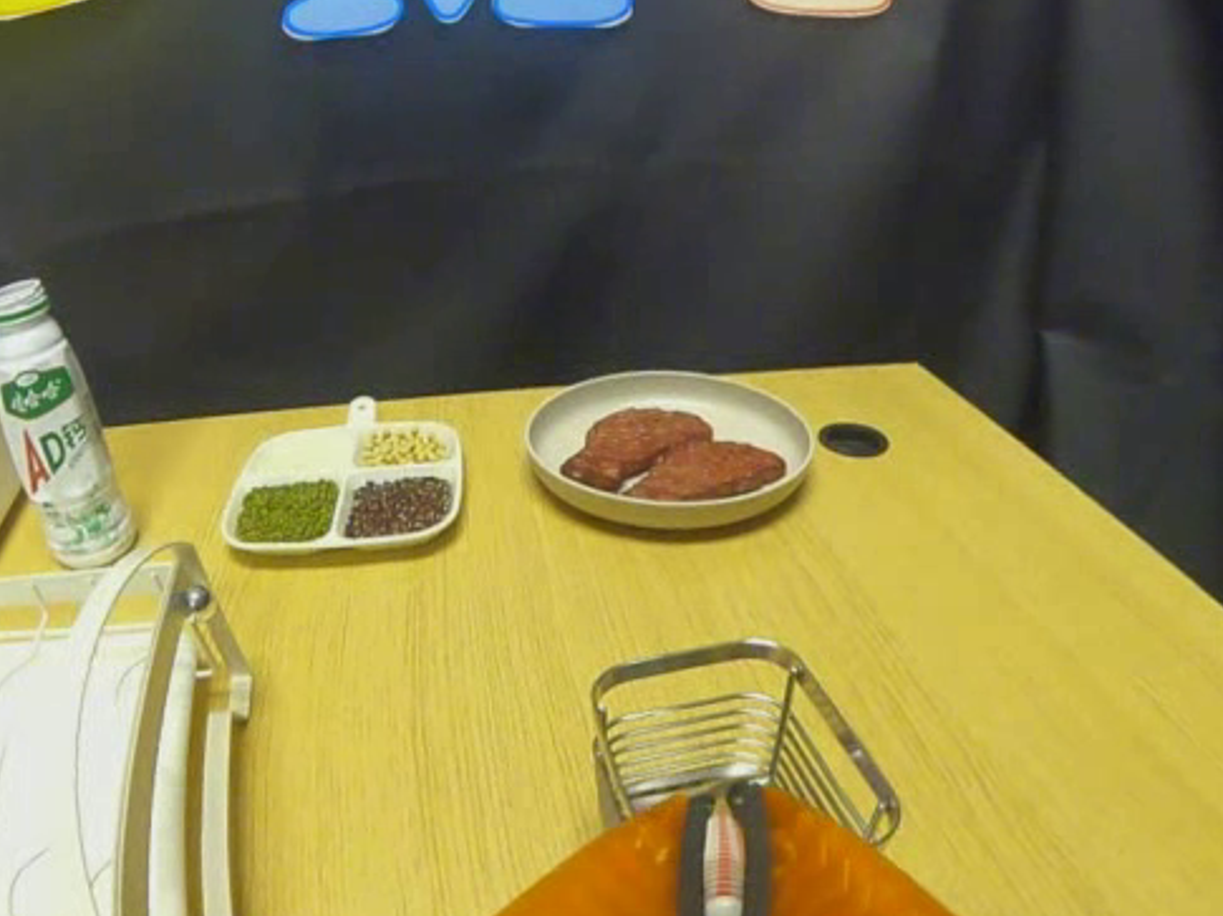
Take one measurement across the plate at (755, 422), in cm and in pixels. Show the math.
Real span ≈ 20.8 cm
Edges: (528, 450), (813, 450)
Span in the image = 813 - 528 = 285 px
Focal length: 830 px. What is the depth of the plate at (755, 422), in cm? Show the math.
Distance from the camera = focal length · real span / span in the image = 830 · 20.8 / 285 = 60.6 cm
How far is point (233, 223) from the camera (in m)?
0.658
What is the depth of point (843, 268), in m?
0.921
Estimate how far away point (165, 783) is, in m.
0.258
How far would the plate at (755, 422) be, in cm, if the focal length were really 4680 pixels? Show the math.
Distance from the camera = focal length · real span / span in the image = 4680 · 20.8 / 285 = 341.6 cm
